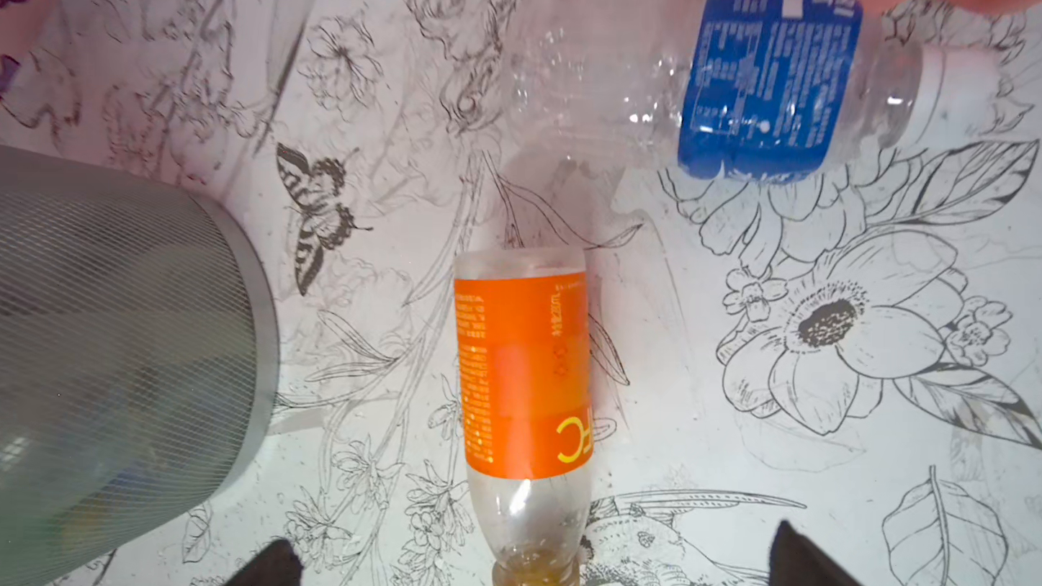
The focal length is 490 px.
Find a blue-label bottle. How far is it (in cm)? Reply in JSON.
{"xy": [765, 79], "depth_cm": 15.9}
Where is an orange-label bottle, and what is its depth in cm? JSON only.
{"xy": [523, 378], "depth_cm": 19.2}
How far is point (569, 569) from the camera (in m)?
0.215
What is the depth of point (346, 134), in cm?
29.3
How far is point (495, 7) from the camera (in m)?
0.257
